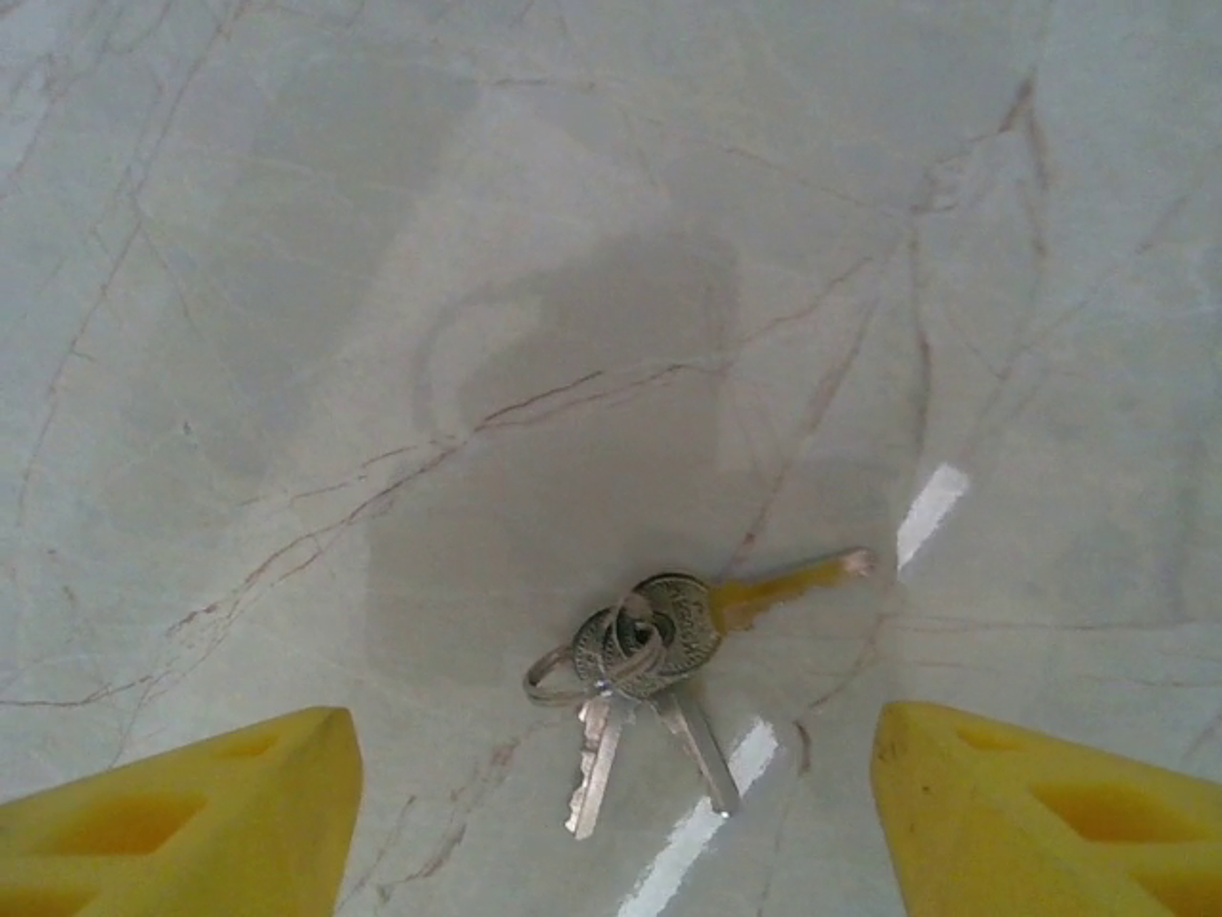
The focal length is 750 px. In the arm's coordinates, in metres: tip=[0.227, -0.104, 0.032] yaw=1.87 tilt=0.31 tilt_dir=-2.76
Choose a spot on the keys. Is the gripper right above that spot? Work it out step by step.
Keys: at (638, 650)
Where the gripper would land: (617, 673)
Offset right in the image ≈ 0.002 m
Offset up in the image ≈ 0.004 m
Image right, in the arm's axes = (cos(yaw), sin(yaw)) = (cos(1.87), sin(1.87)) = (-0.295, 0.956)
Image up, in the arm's axes = (-sin(yaw), cos(yaw)) = (-0.956, -0.295)
Move = offset right × image right + offset up × image up = 0.002 × (-0.295, 0.956) + 0.004 × (-0.956, -0.295) = (-0.004, 0.001) m
Goal = tip + move = (0.227, -0.104) + (-0.004, 0.001) = (0.223, -0.103) m
Distance to move = √((-0.004)² + 0.001²) = 0.004 m
Lined up (within 0.02 m)? 0.004 < 0.02, so yes
